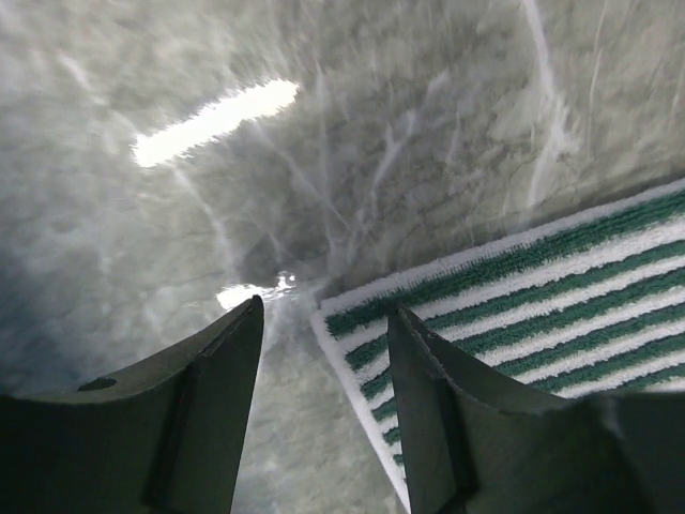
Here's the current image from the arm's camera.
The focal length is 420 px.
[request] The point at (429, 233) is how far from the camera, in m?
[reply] 0.155 meters.
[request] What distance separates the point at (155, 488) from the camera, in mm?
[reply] 71 millimeters.
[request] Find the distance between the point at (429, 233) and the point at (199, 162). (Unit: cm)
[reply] 8.5 centimeters.
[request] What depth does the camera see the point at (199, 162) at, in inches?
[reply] 5.6 inches.
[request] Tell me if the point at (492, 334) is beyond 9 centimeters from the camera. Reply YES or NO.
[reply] YES.
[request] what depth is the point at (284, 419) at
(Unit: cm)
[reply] 18.9 centimeters.
